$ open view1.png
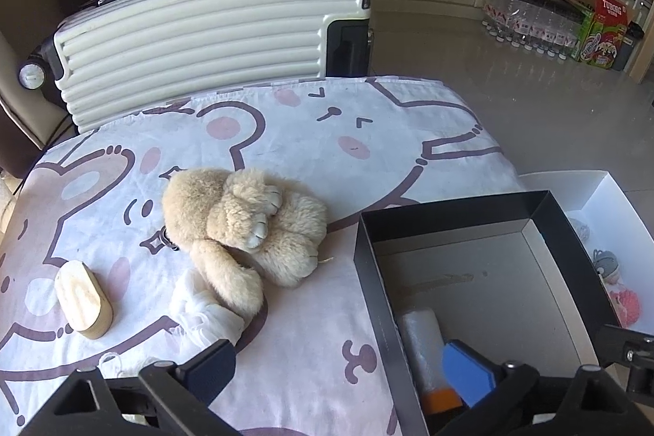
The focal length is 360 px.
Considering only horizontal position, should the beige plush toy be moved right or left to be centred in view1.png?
Right.
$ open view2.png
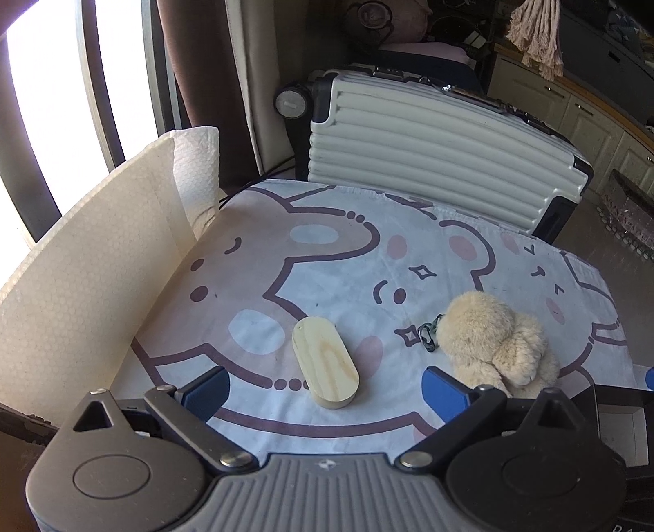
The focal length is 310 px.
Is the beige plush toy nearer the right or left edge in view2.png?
Right.
